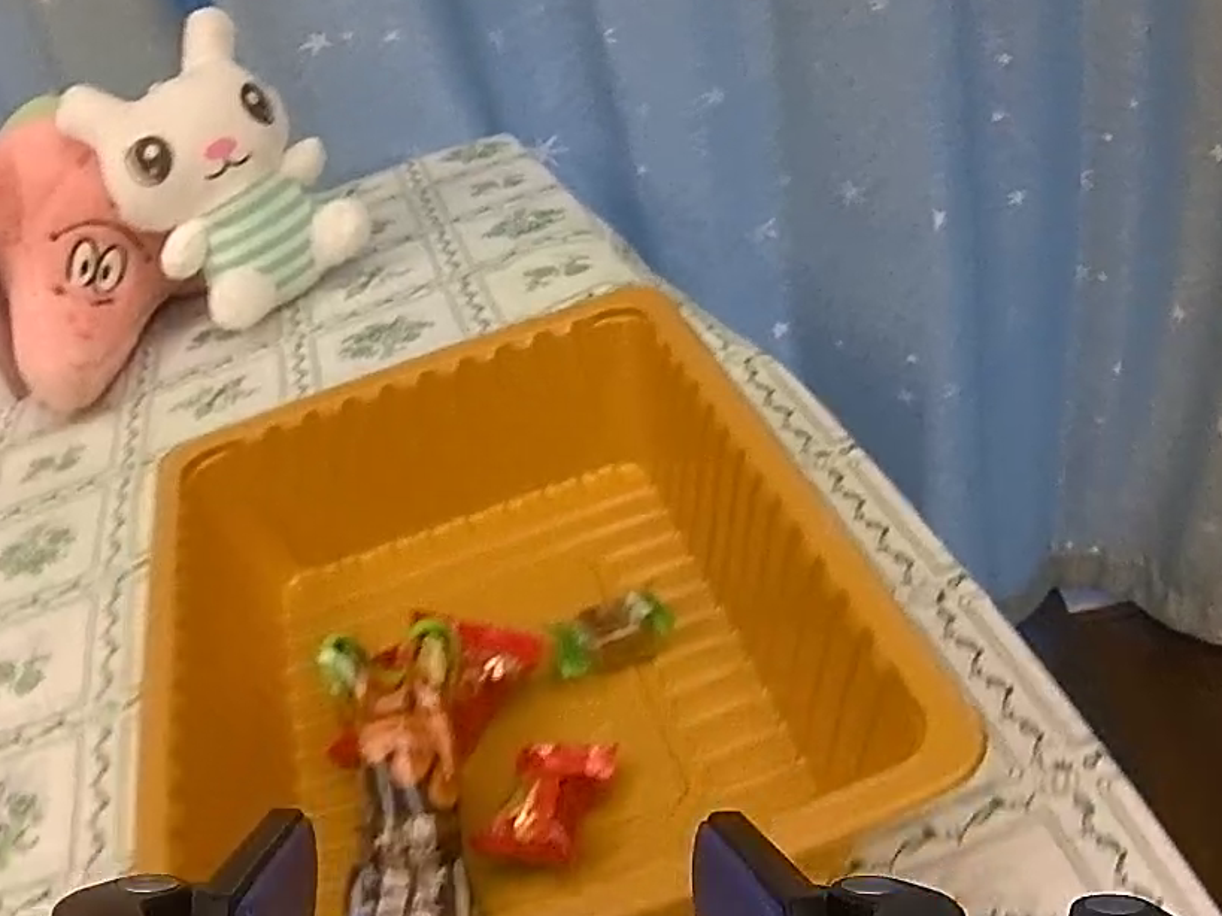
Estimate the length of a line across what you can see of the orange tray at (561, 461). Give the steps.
True size ≈ 21.2 cm
Opposite edges: (140, 794), (853, 540)
Size in pixels = √((853 − 140)² + (794 − 540)²) = 757 px
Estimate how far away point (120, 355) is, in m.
0.642
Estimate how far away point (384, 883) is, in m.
0.310
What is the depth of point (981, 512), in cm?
111.0
